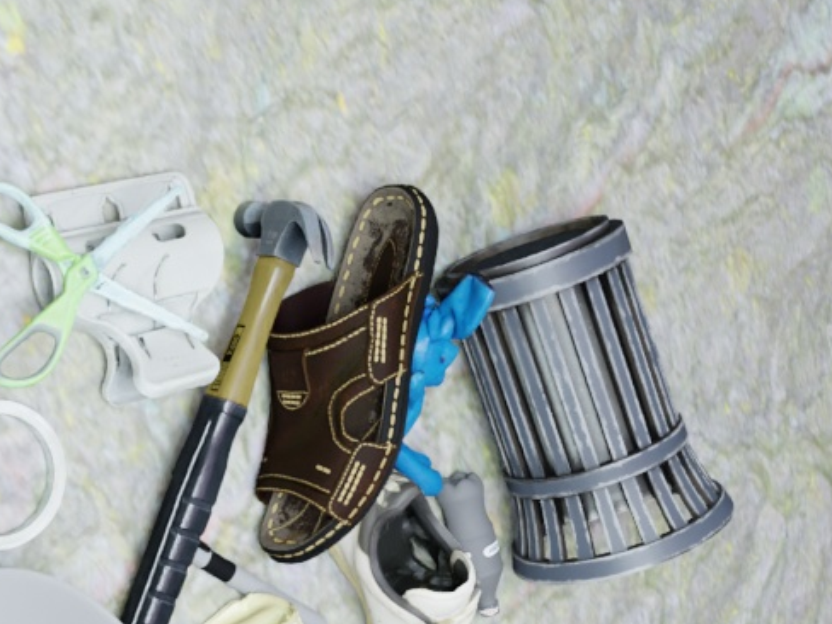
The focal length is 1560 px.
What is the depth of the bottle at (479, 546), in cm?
116.1
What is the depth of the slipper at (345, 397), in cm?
104.2
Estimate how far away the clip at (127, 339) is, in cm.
99.5
